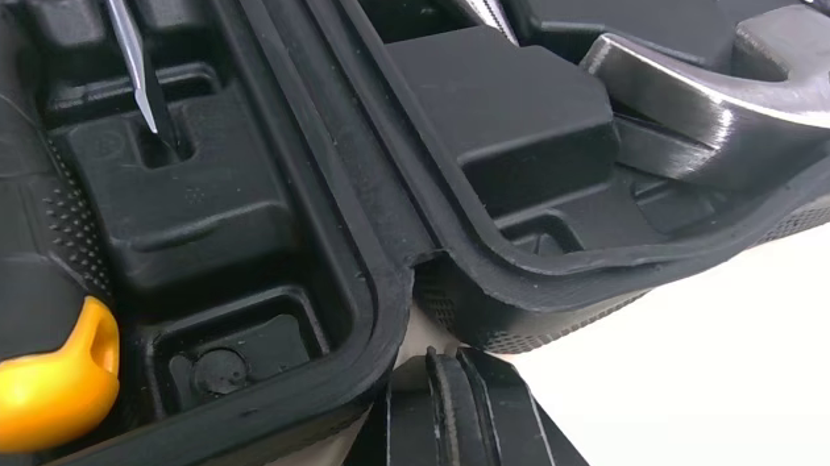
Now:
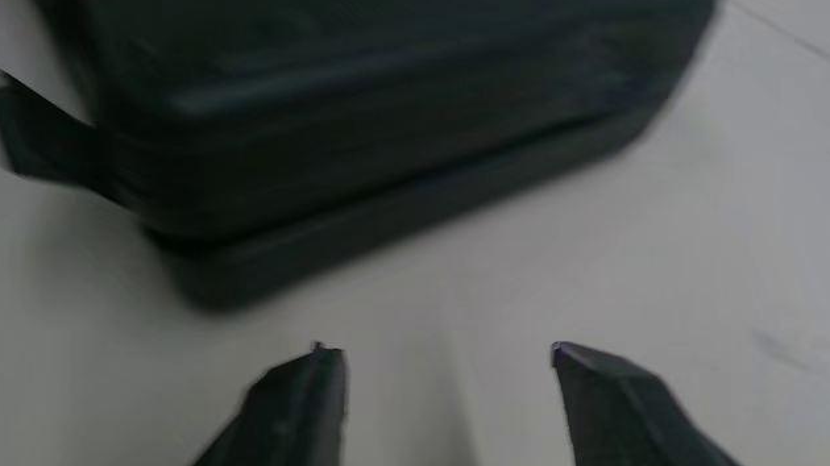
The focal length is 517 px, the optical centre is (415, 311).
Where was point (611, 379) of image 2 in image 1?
on the gripper
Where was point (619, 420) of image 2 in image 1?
on the gripper
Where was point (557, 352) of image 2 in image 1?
on the gripper
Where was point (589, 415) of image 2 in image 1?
on the gripper
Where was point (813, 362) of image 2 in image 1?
out of view
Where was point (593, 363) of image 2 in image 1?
on the gripper
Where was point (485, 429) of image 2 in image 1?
out of view
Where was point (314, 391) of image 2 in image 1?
on the gripper
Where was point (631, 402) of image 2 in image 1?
on the gripper
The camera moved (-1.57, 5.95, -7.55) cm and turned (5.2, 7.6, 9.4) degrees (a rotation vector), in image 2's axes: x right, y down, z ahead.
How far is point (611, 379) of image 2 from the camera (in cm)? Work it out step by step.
Match in image 1: it moves with the camera, so can't triangulate
Depth by eye ≈ 7.4 cm
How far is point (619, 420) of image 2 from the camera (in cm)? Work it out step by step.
Match in image 1: it moves with the camera, so can't triangulate
Depth by eye ≈ 7.0 cm
